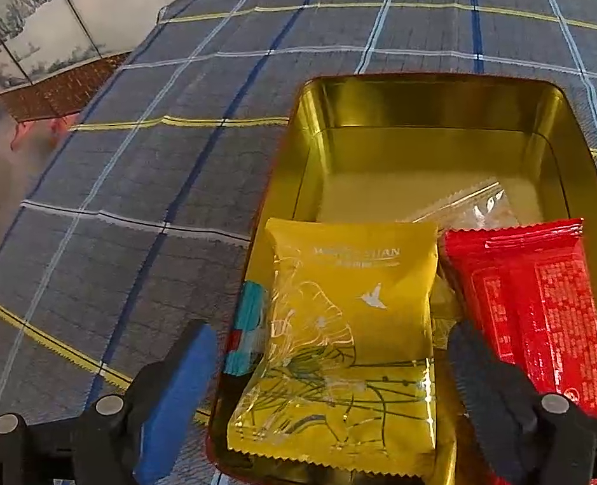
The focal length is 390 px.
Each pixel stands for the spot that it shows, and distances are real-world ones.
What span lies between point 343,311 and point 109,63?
1538mm

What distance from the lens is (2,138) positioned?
1906 mm

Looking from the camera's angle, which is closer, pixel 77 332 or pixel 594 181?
pixel 594 181

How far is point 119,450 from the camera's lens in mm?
63

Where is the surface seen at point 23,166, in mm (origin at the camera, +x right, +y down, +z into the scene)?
(-1422, -365, 1626)

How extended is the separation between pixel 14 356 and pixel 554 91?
435mm

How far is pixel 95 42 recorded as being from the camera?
118.9cm

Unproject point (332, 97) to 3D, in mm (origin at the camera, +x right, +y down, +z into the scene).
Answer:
(22, -98, 252)

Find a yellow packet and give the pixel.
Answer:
[346,344]

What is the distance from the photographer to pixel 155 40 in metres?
0.461

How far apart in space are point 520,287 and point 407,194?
0.418ft

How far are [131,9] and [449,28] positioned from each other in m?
1.134

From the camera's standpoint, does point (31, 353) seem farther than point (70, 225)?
No

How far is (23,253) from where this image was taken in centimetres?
30.2

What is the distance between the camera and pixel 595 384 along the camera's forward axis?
0.331ft

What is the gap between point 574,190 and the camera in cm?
18.9

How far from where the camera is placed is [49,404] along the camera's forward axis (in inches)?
8.53

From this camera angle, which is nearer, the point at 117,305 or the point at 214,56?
the point at 117,305
